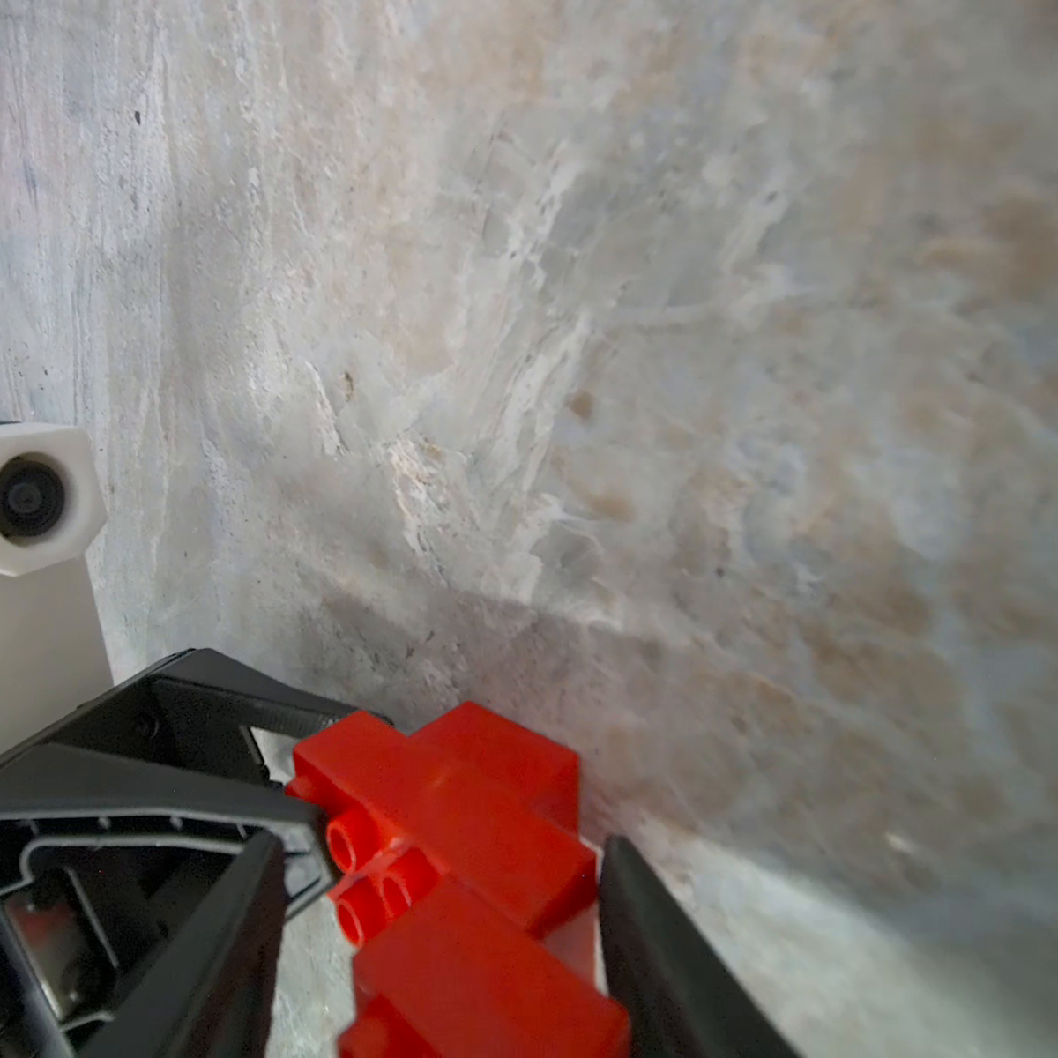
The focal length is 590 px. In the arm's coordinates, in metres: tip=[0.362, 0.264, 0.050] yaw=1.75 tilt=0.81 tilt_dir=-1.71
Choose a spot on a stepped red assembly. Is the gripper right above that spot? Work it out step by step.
Stepped red assembly: at (466, 890)
Spot straight below the gripper: (454, 868)
Offset right in the image ≈ 0.005 m
Offset up in the image ≈ 0.002 m
Image right, in the arm's axes = (cos(yaw), sin(yaw)) = (cos(1.75), sin(1.75)) = (-0.178, 0.984)
Image up, in the arm's axes = (-sin(yaw), cos(yaw)) = (-0.984, -0.178)
Move = offset right × image right + offset up × image up = 0.005 × (-0.178, 0.984) + 0.002 × (-0.984, -0.178) = (-0.003, 0.005) m
Target = tip + move = (0.362, 0.264) + (-0.003, 0.005) = (0.359, 0.269) m
Length of the move = √((-0.003)² + 0.005²) = 0.006 m
Lined up (within 0.02 m)? 0.006 < 0.02, so yes
